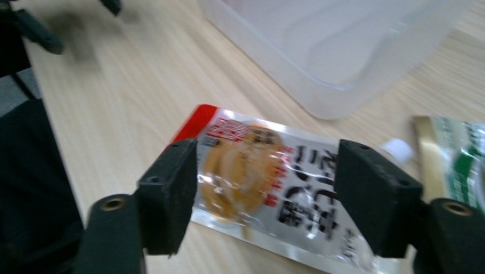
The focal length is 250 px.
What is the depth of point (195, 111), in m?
0.207
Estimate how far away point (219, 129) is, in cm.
19.1
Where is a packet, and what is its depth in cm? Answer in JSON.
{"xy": [267, 200], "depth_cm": 15.8}
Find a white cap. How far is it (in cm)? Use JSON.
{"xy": [396, 146], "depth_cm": 16.5}
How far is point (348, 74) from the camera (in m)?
0.220
